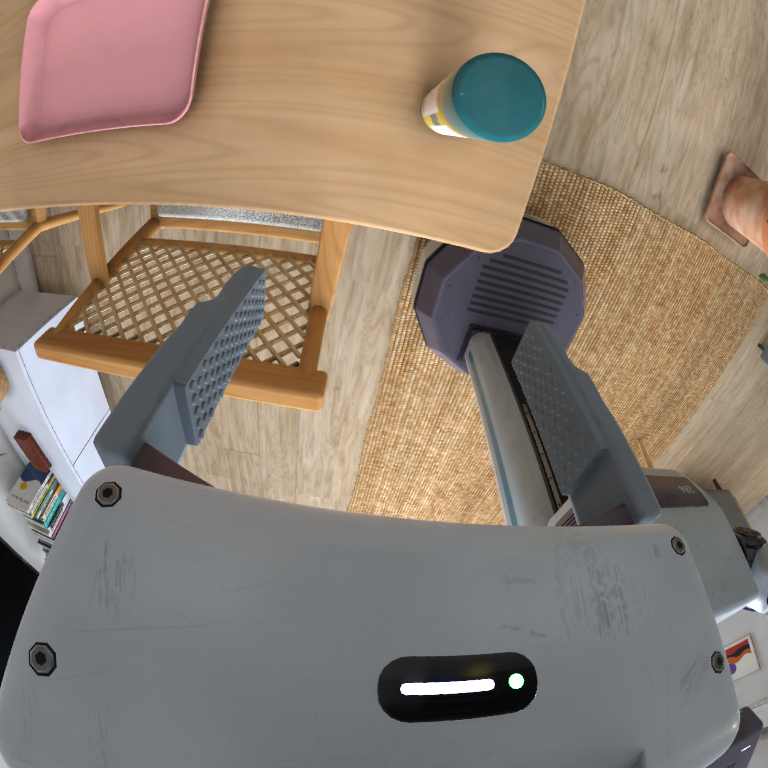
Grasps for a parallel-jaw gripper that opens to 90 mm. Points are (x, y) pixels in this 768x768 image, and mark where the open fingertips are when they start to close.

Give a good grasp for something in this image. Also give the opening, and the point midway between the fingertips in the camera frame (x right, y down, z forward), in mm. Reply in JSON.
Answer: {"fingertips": [[467, 45], [504, 155]], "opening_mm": 76, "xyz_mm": [63, -173, 177]}

